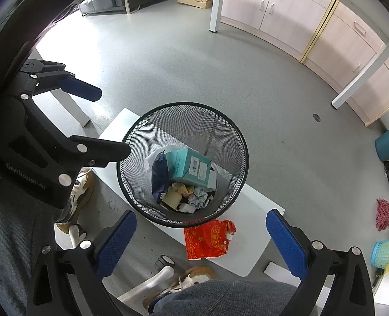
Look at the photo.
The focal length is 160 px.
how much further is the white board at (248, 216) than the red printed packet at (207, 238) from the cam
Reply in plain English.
Taking the red printed packet at (207, 238) as the reference, the white board at (248, 216) is farther away by 3 inches.
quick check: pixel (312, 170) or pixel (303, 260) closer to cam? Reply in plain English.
Comparing pixel (312, 170) with pixel (303, 260), the nearer to the camera is pixel (303, 260).
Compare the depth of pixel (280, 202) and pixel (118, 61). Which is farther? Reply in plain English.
Of the two, pixel (280, 202) and pixel (118, 61), the farther is pixel (118, 61).
